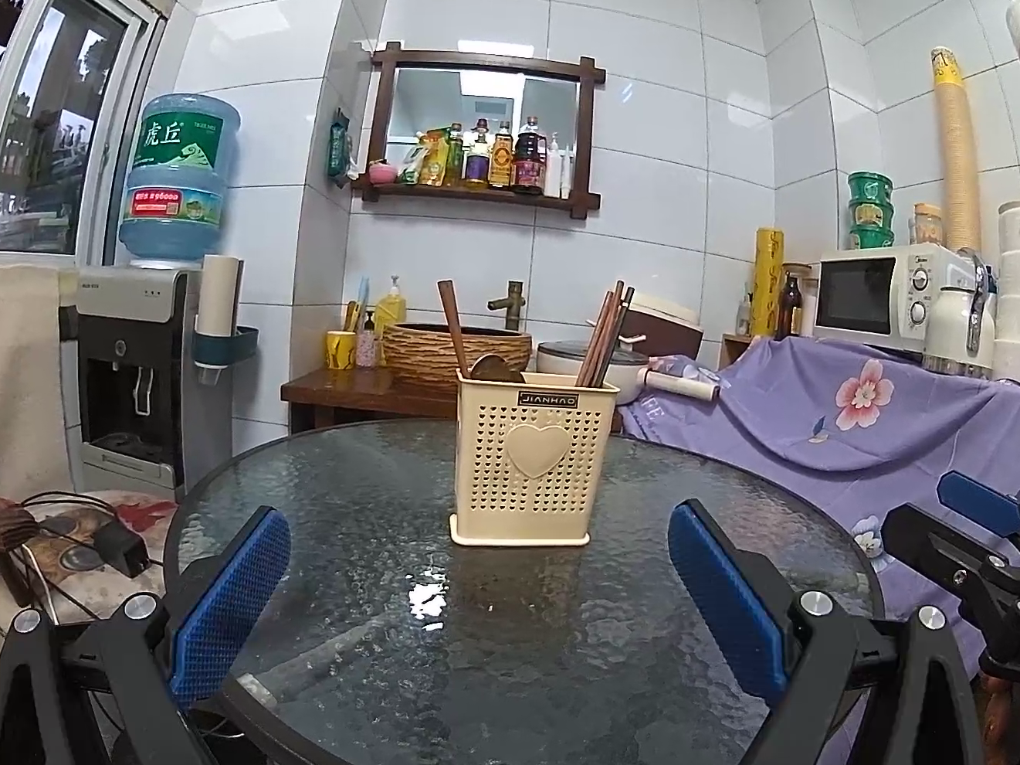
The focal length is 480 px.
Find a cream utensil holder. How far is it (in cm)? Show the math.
Pixel: (526, 462)
Edge pixels: (456, 456), (601, 464)
Apparent size = √((601 − 456)² + (464 − 456)²) = 145 px
Real size ≈ 13.2 cm
Distance from the camera = focal length × real size / apparent size = 480 × 13.2 / 145 = 43.7 cm
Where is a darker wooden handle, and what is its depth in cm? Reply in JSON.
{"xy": [453, 327], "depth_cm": 43.6}
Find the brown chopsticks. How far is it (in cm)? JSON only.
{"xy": [604, 336], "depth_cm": 47.0}
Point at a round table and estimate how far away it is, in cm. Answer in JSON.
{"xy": [343, 623], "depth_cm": 28.5}
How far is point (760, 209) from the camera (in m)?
1.43
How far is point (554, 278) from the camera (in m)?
1.47
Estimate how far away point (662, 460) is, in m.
0.72
